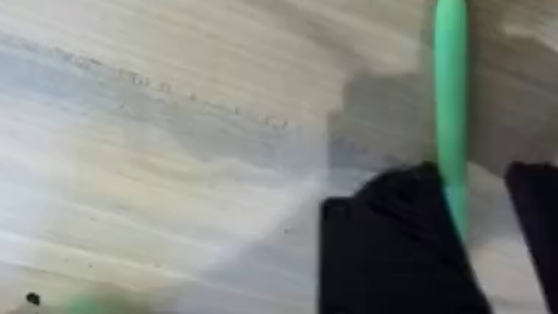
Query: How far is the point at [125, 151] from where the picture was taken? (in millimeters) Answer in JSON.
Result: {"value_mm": 204}
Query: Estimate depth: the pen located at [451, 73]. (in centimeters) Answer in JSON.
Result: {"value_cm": 16.6}
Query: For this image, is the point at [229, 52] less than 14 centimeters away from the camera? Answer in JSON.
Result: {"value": false}
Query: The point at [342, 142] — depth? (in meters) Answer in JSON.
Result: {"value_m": 0.194}
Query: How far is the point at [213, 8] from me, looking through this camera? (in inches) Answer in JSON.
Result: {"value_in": 6.6}
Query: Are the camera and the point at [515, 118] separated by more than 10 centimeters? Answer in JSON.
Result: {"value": true}
